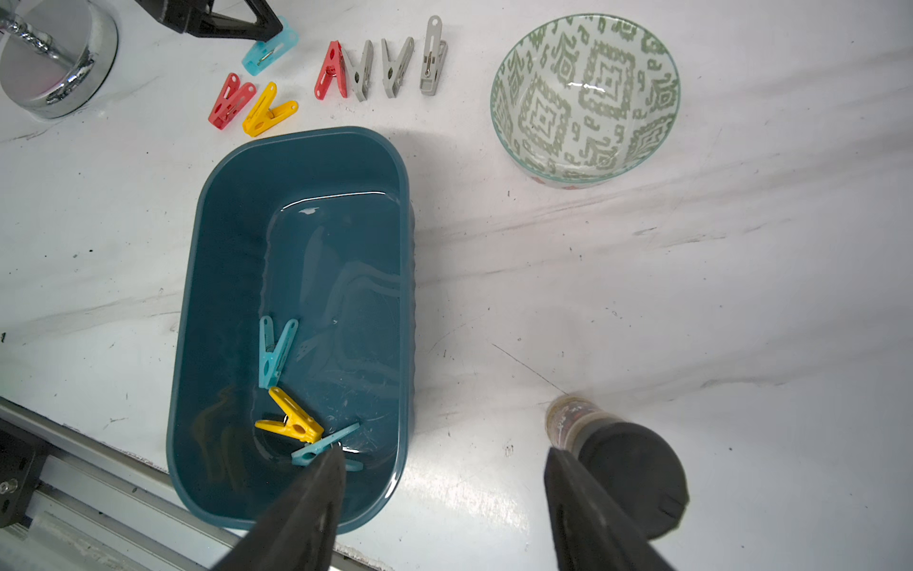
Operator: lateral offset of the yellow clothespin seen at (299, 427) from the end effector's fingertips. Reply in plain English.
Robot: The arm's lateral step to align the jaws with the yellow clothespin seen at (299, 427) is 11.8 cm to the left.
Operator: Please tell me how far I should go up or down in the gripper's own frame to center on the light blue clothespin seen at (267, 50). Reply in plain English.
Robot: The vertical component of the light blue clothespin seen at (267, 50)'s offset from the gripper axis, in the wrist image, is 14.1 cm up.
Operator: What's the z-distance of the light blue clothespin seen at (267, 50) from the camera? Reply in plain English.
Robot: Relative to the camera, the light blue clothespin seen at (267, 50) sits at a depth of 32.2 cm.
Operator: Before approaching the red clothespin seen at (236, 96), how far must I move horizontally and vertically to be lined up? Reply in plain English.
Robot: Before approaching the red clothespin seen at (236, 96), the arm must first move 22.1 cm to the left and 10.4 cm up.
Operator: how far left or right do the fingers have to go to be in line with the light blue clothespin seen at (267, 50)
Reply in plain English.
Robot: The TCP must translate sideways to align with the light blue clothespin seen at (267, 50), by 18.2 cm to the left.
Operator: What is the lateral distance, with direction, from the gripper tips to the light-blue clothespin seen at (274, 351)? Reply in plain English.
Robot: The lateral move that lines the hand up with the light-blue clothespin seen at (274, 351) is 14.5 cm to the left.
Operator: Tell me how much farther the gripper must advance to line up with the light-blue clothespin seen at (274, 351). Reply in plain English.
Robot: Along where the gripper points, the separation between its tips and the light-blue clothespin seen at (274, 351) is 15.2 cm.
Operator: Compute the distance along the gripper's forward axis from the finger tips to the yellow clothespin seen at (299, 427). Reply in plain English.
Robot: Only counting the approach direction, the yellow clothespin seen at (299, 427) is forward of the fingertip plane by 11.8 cm.
